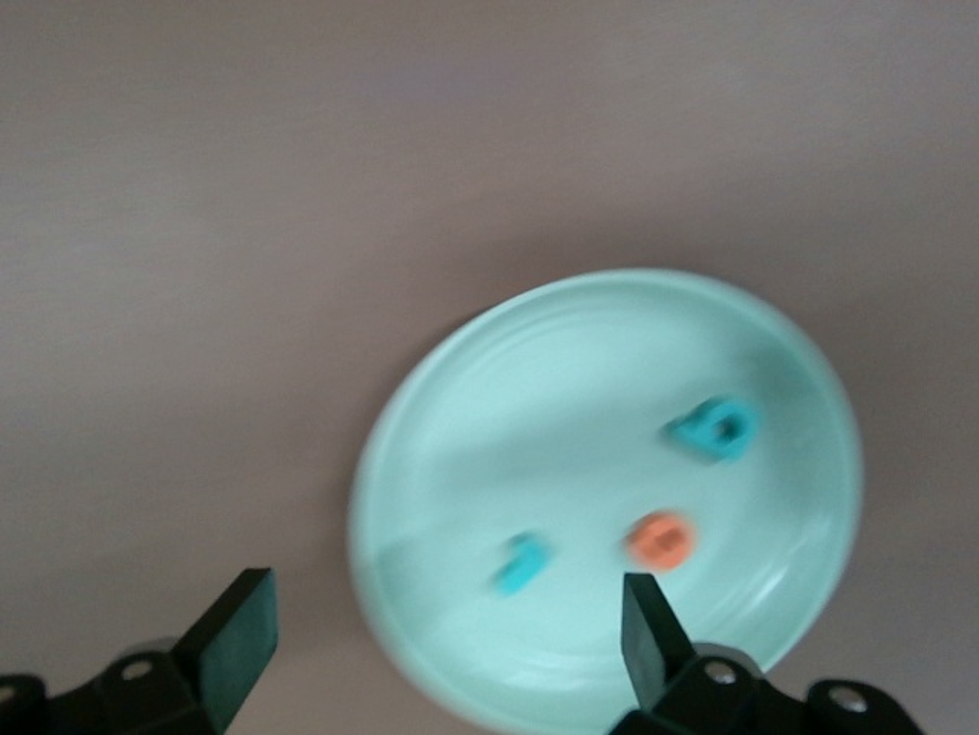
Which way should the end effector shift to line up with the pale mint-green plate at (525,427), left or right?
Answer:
For the pale mint-green plate at (525,427), it's right.
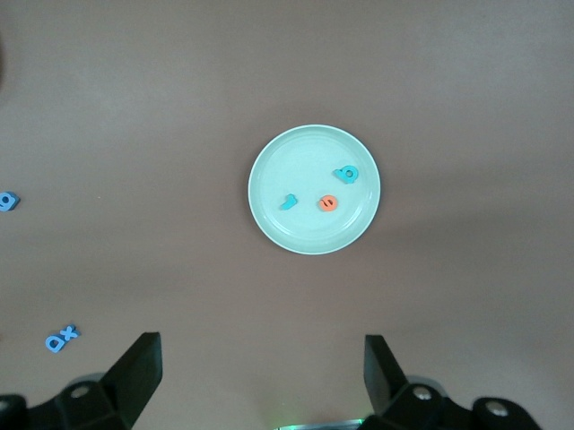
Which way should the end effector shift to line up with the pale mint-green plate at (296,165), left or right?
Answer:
For the pale mint-green plate at (296,165), it's right.
